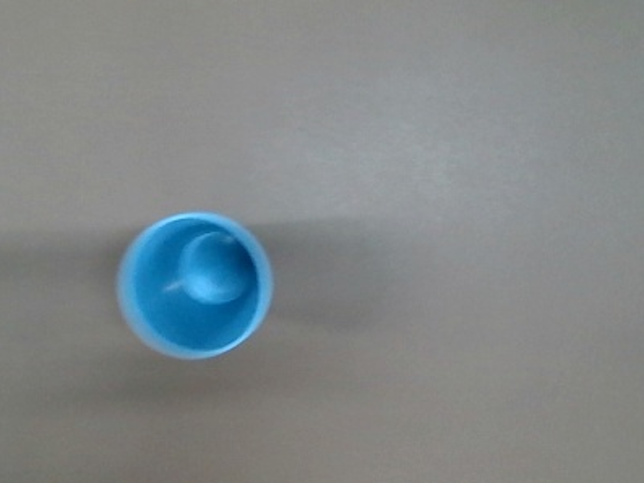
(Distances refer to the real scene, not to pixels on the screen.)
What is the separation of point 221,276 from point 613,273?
282mm

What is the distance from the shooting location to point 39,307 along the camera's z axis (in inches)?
17.61

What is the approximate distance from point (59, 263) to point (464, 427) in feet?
1.054

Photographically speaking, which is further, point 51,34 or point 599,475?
point 599,475

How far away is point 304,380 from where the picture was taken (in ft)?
1.501

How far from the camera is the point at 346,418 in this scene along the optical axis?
1.511ft

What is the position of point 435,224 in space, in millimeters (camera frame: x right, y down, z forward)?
(80, -12, 454)

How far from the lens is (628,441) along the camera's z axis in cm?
46.9

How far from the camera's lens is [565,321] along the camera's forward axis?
1.515 feet

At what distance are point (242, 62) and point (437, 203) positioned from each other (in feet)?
0.553

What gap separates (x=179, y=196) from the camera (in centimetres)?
44.6

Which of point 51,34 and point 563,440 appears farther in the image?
point 563,440

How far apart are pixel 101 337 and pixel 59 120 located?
6.26 inches

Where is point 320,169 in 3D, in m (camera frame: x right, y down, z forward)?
(-0.002, -0.051, 0.448)

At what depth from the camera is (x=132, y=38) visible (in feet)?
1.435

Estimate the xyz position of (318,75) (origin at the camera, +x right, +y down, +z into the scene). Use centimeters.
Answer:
(-0.3, -11.5, 44.4)

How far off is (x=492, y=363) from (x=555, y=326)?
53 mm

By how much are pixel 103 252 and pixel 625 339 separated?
385 millimetres

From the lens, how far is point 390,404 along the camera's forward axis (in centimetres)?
46.1

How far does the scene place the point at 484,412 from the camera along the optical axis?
46.4 centimetres
